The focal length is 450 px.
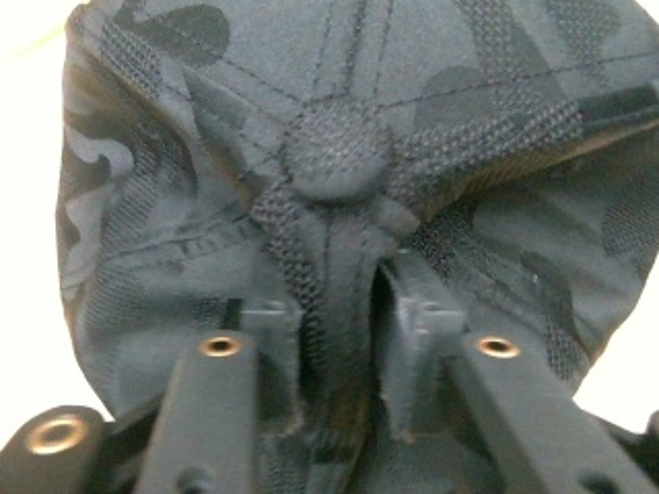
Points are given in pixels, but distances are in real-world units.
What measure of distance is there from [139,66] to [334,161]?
0.153ft

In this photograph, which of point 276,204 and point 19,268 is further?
point 19,268

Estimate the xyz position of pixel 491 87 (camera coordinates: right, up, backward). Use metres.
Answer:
(0.031, 0.031, -0.090)

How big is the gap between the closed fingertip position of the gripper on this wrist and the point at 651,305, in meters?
0.149

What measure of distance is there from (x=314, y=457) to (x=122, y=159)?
0.288 ft

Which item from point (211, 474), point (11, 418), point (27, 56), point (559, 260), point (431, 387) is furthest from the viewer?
point (27, 56)

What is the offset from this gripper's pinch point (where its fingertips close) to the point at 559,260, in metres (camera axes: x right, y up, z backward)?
(0.057, 0.003, -0.003)

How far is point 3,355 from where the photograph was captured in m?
0.190

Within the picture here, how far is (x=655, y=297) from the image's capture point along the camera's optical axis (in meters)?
0.188

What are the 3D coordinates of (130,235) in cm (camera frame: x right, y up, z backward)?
(-5.1, 0.3, -11.2)

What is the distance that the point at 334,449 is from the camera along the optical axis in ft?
0.330

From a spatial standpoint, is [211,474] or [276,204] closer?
[211,474]

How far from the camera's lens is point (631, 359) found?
18.5 cm

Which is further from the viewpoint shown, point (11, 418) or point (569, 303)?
point (11, 418)

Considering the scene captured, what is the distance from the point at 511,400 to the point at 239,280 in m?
0.058

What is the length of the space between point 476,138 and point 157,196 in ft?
0.247

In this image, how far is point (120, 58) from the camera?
92 millimetres

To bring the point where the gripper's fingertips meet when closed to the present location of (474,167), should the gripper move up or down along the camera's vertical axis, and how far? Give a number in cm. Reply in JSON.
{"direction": "up", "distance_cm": 2.2}

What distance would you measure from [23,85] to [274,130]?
0.632 feet

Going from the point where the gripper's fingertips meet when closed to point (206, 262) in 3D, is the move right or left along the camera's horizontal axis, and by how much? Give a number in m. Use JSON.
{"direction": "left", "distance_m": 0.028}

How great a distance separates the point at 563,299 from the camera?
115 mm

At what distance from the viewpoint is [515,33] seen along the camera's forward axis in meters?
0.091

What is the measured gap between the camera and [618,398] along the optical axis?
18.2 cm

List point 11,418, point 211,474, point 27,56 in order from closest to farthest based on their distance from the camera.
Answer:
point 211,474, point 11,418, point 27,56

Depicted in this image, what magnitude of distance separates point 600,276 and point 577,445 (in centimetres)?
8.0

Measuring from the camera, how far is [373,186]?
3.39 inches

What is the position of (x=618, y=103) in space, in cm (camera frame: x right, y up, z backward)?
(5.7, 2.9, -9.3)
